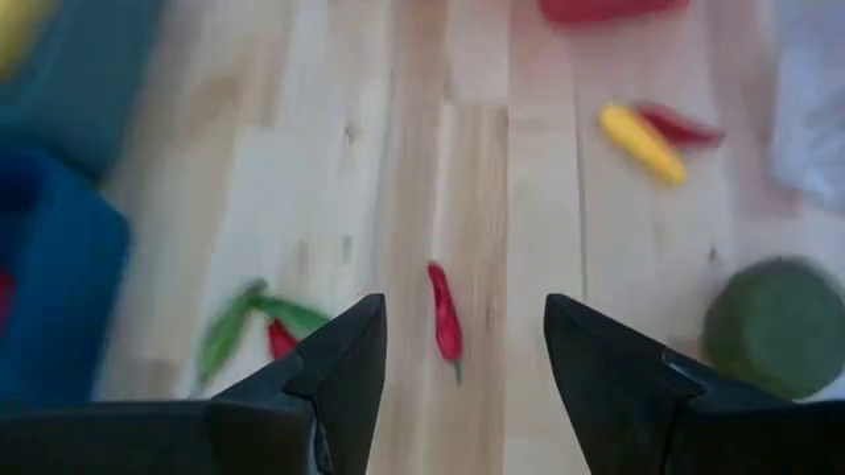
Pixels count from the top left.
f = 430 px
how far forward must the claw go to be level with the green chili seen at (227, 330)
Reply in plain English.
Along where the gripper points, the separation between its tips and the green chili seen at (227, 330) is 10.7 centimetres.
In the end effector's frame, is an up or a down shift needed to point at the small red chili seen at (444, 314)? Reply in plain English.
In gripper coordinates, the vertical direction toward the small red chili seen at (444, 314) is down.
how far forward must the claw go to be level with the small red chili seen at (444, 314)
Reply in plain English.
Along where the gripper points, the separation between its tips and the small red chili seen at (444, 314) is 10.8 centimetres.
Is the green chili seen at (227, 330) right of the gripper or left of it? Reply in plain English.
The green chili seen at (227, 330) is positioned to the gripper's left.
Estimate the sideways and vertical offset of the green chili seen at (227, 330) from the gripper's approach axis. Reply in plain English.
In the gripper frame, pointing the fingers straight at the green chili seen at (227, 330) calls for a shift of 12.0 centimetres left and 7.0 centimetres down.
